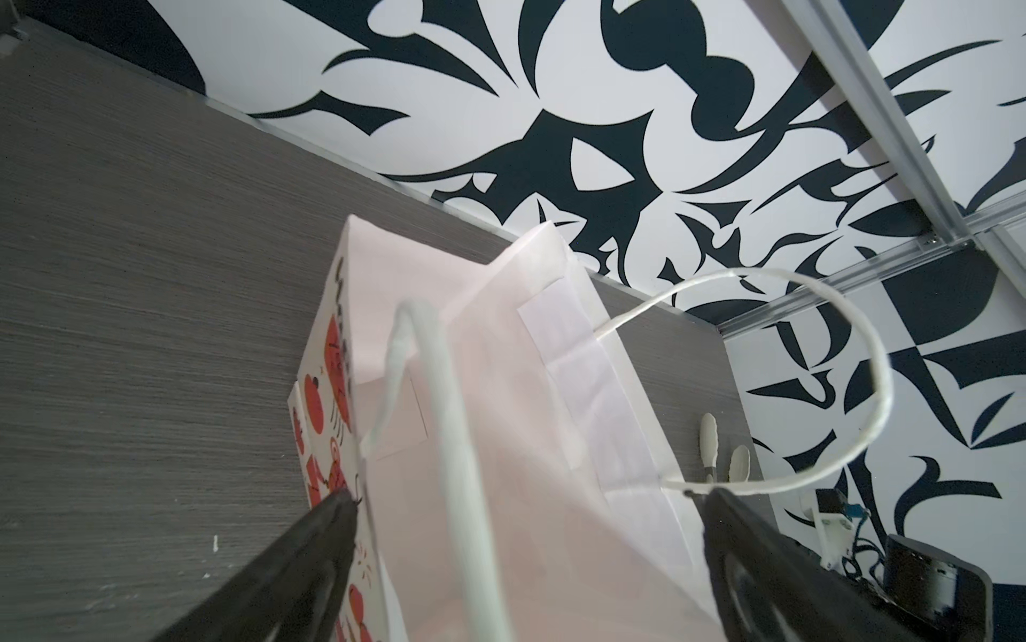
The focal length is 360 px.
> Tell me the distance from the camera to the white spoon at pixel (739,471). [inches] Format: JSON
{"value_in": 26.6}
